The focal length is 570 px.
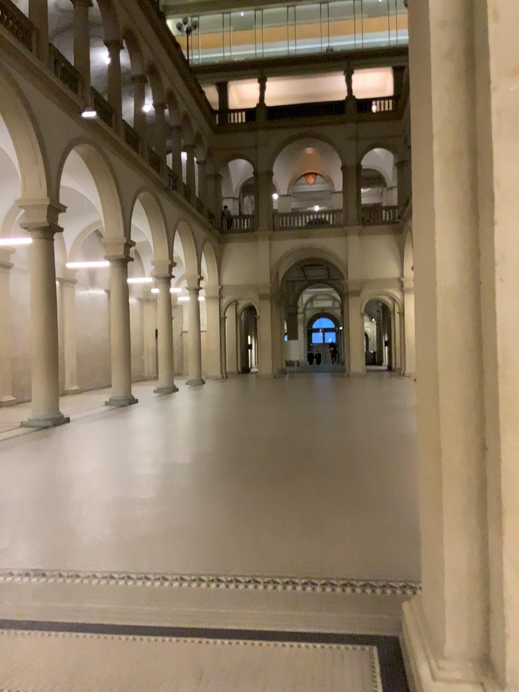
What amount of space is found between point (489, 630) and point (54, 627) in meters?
2.35

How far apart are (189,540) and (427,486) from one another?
2630 millimetres

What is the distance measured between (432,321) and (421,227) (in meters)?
0.40

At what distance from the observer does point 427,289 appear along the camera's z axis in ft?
7.93

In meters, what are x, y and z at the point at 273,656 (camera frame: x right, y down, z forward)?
(0.07, 1.59, 2.88)

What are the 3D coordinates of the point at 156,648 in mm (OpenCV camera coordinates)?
(-529, 1615, 2992)

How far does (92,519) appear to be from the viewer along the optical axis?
495 centimetres

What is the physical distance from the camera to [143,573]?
13.1ft

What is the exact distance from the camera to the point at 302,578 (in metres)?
3.84

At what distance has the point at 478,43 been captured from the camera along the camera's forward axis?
2.14m

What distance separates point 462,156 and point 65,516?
169 inches

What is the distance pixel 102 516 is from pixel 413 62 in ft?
13.8

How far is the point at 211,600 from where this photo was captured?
356cm

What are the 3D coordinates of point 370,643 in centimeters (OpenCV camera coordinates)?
(58, 159, 300)

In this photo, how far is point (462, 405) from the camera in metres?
2.32

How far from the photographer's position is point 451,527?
7.62 ft

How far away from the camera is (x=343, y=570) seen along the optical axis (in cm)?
396
